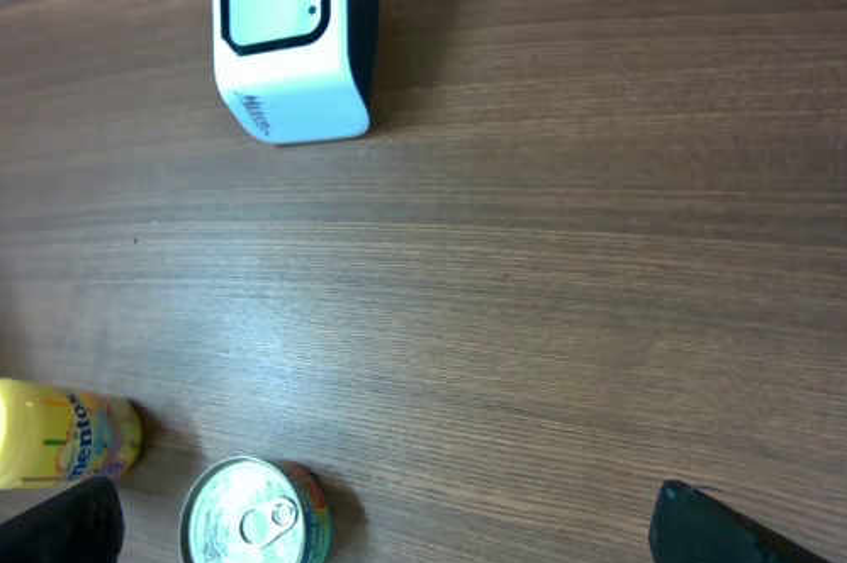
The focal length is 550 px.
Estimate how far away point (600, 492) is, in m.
0.256
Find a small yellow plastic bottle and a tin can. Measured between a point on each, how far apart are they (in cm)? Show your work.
Small yellow plastic bottle: at (31, 434), depth ≈ 28.0 cm
Tin can: at (253, 511), depth ≈ 28.0 cm
Offset across the image ≈ 12.1 cm
Depth offset = 28.0 − 28.0 = 0.0 cm
Straight-line distance = √(offset across the image² + depth offset²) = √(12.1² + 0.0²) = 12.1 cm
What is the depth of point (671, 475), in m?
0.248
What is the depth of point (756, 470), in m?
0.237
